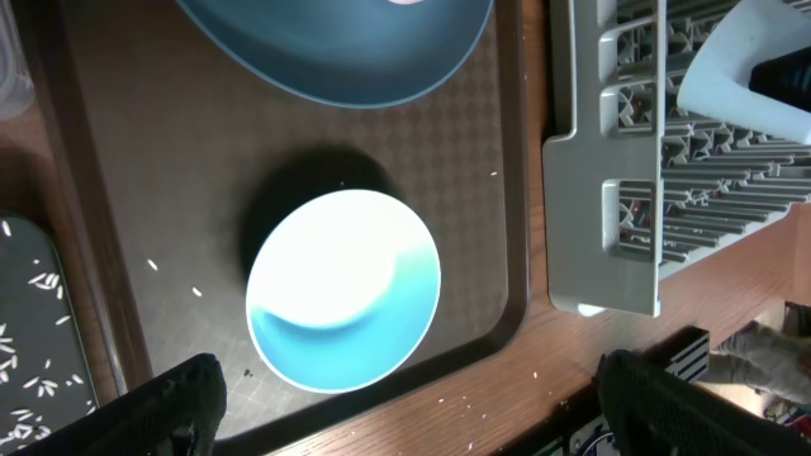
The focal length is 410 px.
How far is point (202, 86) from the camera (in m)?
0.224
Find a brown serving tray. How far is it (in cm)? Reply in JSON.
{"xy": [190, 146], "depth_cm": 22.5}
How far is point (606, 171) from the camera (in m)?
0.324
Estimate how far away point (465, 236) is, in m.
0.334
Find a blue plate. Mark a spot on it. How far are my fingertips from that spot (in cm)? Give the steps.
Where the fingertips would meet: pixel (404, 374), depth: about 9.5 cm
Blue plate: pixel (342, 298), depth: about 28.5 cm
Forward = object depth - fingertip depth = 28.5 - 9.5 = 19.0 cm
Right of the fingertips: about -4.5 cm
Down from the fingertips: about 1.4 cm
Total distance = sqrt(forward^2 + right^2 + down^2) = sqrt(19.0^2 + (-4.5)^2 + 1.4^2) = 19.6 cm
